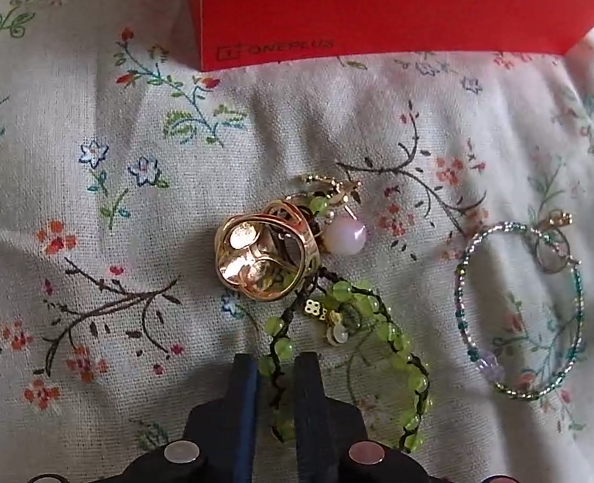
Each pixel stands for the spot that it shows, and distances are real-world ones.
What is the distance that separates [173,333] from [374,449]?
6.3 centimetres

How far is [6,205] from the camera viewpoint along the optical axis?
4.39 inches

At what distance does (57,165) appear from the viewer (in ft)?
0.384

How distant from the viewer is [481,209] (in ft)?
0.455

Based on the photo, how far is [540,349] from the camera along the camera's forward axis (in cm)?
13.0

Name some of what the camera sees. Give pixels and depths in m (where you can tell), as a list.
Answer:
- green bead bracelet (370, 352)
- thin beaded hoop bracelet (518, 309)
- pink bead (345, 236): 0.130 m

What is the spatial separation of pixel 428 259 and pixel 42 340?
0.384 feet

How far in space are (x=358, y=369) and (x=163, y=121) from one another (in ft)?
0.308

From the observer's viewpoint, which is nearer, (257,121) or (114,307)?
(114,307)

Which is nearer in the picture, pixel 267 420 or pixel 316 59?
pixel 267 420

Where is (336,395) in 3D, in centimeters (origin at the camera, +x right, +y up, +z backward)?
(1.1, -4.4, -11.8)

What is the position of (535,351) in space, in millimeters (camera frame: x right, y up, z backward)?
(81, -37, -129)

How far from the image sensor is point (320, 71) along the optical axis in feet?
0.473

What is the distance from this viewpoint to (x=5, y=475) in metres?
0.092

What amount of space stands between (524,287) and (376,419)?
0.068 metres

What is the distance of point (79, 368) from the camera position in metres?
0.105

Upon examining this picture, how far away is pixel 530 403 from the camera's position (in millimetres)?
122
